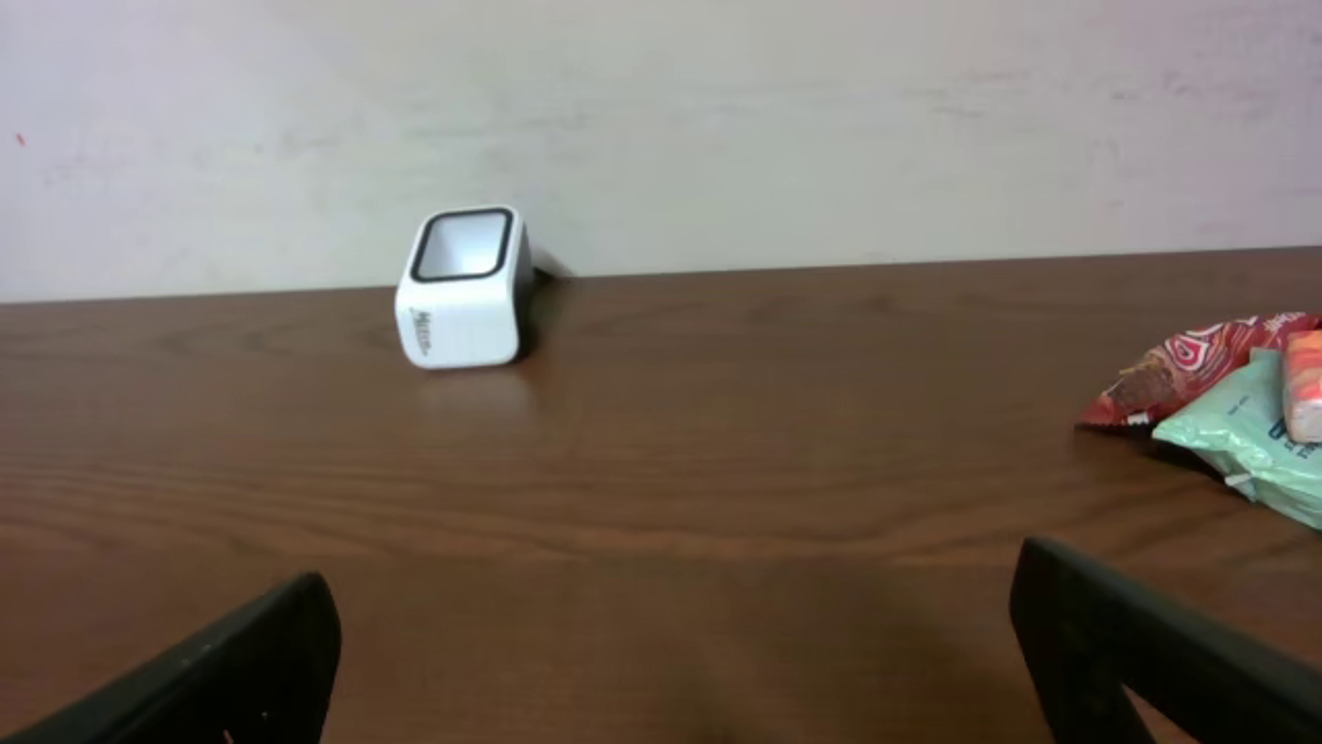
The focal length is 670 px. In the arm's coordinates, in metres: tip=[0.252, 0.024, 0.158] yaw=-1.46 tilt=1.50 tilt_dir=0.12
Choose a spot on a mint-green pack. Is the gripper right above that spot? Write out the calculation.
Mint-green pack: at (1228, 424)
Where the gripper would land: below the image
Error right in the image ≈ 0.260 m
Error up in the image ≈ 0.199 m
Image right, in the arm's axes = (cos(yaw), sin(yaw)) = (cos(-1.46), sin(-1.46)) = (0.111, -0.994)
Image up, in the arm's axes = (-sin(yaw), cos(yaw)) = (0.994, 0.111)
Move = error right * image right + error up * image up = 0.260 * (0.111, -0.994) + 0.199 * (0.994, 0.111) = (0.227, -0.236) m
Goal = tip + move = (0.252, 0.024) + (0.227, -0.236) = (0.479, -0.212) m
Length of the move = sqrt(0.227^2 + (-0.236)^2) = 0.327 m
Lined up (within 0.02 m)? 0.327 >= 0.02, so no
